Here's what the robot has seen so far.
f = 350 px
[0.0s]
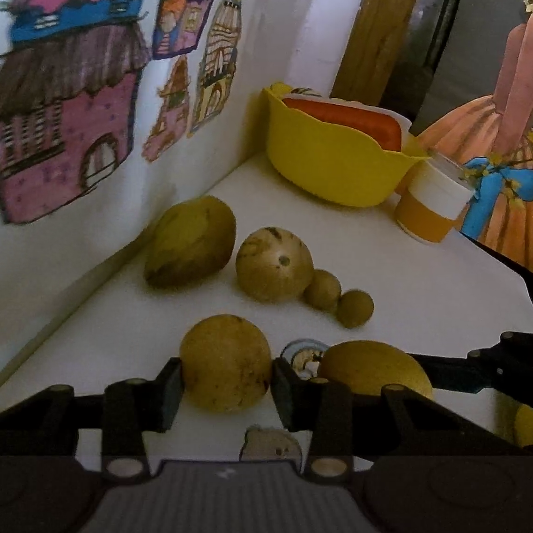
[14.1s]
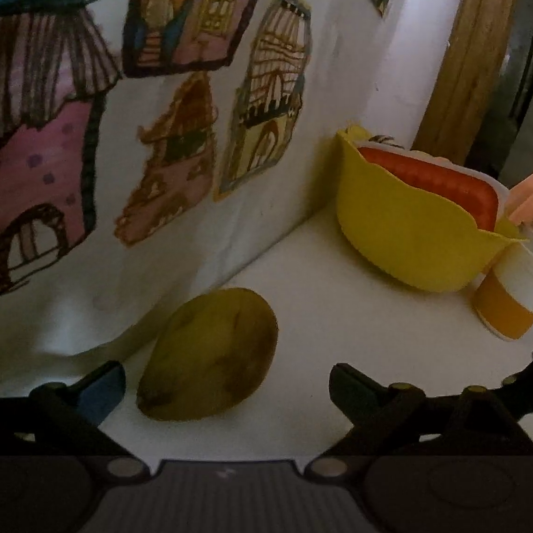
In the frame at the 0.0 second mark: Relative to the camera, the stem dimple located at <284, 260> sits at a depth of 22 centimeters.
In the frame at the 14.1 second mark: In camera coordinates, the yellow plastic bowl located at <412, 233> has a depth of 24 centimeters.
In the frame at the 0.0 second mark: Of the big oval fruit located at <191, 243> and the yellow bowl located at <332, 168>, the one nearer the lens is the big oval fruit.
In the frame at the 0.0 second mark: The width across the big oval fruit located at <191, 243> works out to 6 centimeters.
